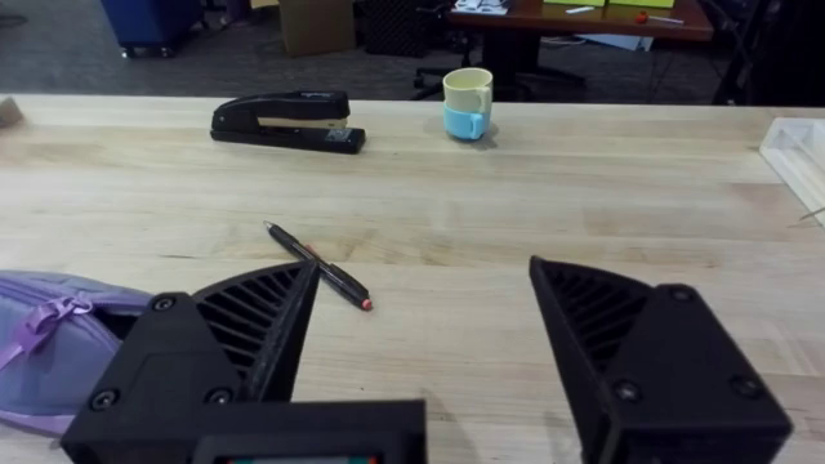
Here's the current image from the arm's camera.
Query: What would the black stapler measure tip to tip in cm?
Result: 15.7
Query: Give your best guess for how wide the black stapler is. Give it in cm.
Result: 6.4
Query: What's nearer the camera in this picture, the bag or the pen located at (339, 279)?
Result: bag
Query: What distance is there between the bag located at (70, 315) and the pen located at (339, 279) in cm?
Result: 17.5
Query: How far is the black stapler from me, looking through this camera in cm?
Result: 53.5
